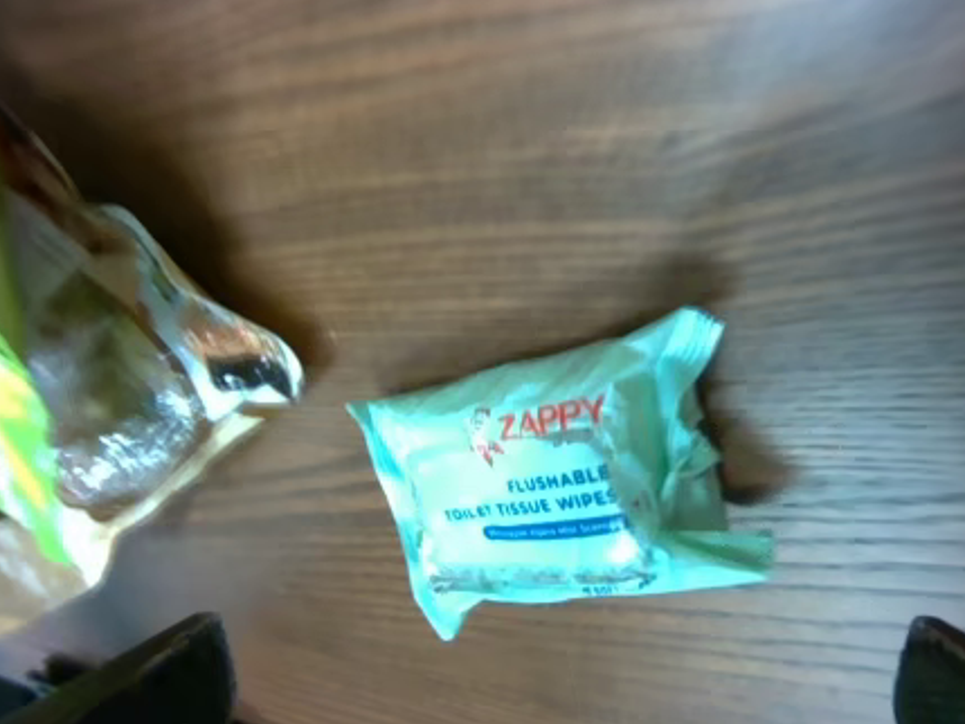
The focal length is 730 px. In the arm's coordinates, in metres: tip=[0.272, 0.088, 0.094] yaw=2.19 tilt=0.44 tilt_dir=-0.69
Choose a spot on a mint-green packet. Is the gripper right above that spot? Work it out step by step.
Mint-green packet: at (545, 459)
Spot straight below the gripper: (745, 326)
Offset right in the picture ≈ -0.037 m
Offset up in the picture ≈ -0.030 m
Picture right, in the arm's axes = (cos(yaw), sin(yaw)) = (cos(2.19), sin(2.19)) = (-0.580, 0.814)
Picture up, in the arm's axes = (-sin(yaw), cos(yaw)) = (-0.814, -0.580)
Move = offset right · picture right + offset up · picture up = -0.037 · (-0.580, 0.814) + (-0.030) · (-0.814, -0.580) = (0.046, -0.013) m
Goal = tip + move = (0.272, 0.088) + (0.046, -0.013) = (0.318, 0.075) m
Length of the move = √(0.046² + (-0.013)²) = 0.048 m
Lined up (within 0.02 m)? 0.048 ≥ 0.02, so no
